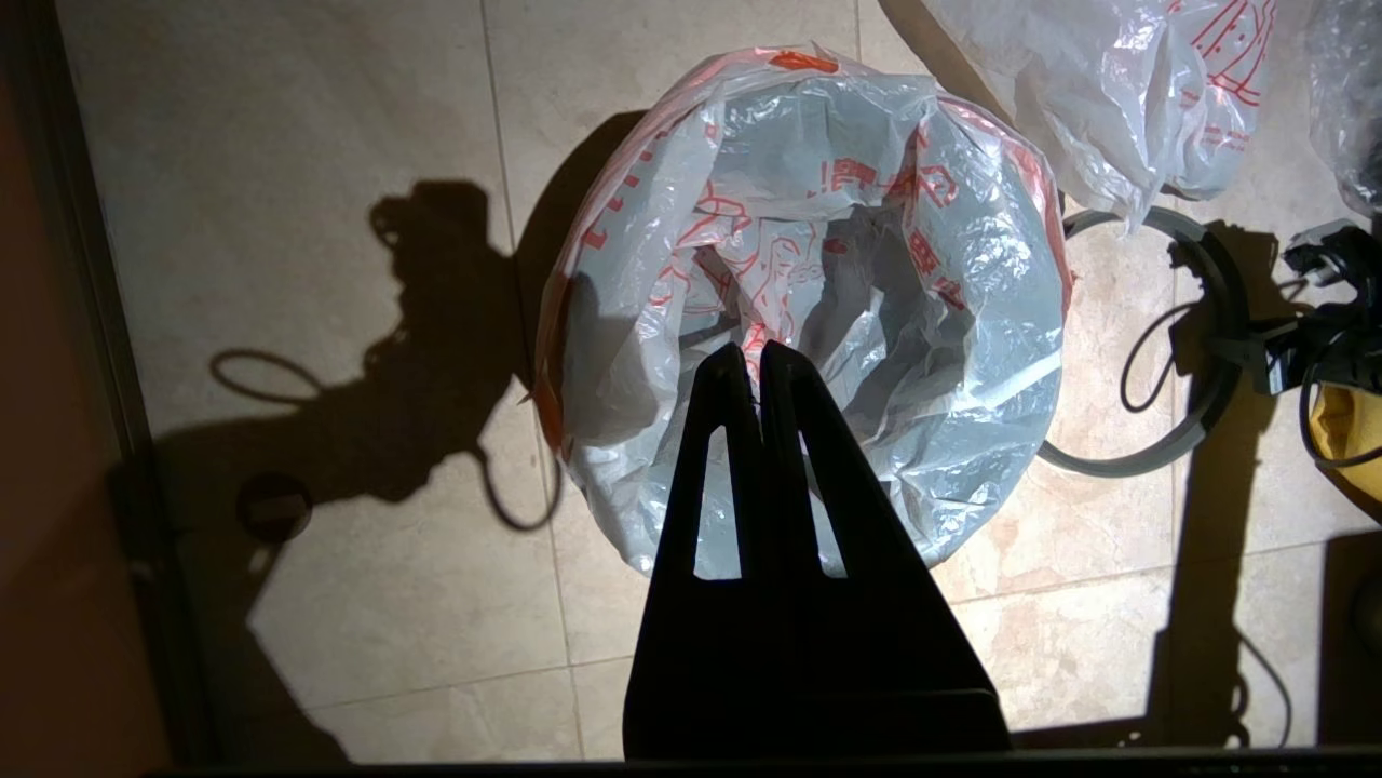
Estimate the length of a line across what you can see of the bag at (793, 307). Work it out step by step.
Real span: about 26.2 cm
Edge pixels: (540, 315), (1065, 299)
Span in the image = sqrt((1065 - 540)^2 + (315 - 299)^2) = 525 px
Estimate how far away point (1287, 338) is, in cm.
57.7
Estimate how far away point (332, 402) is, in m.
0.578
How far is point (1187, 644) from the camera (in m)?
0.719
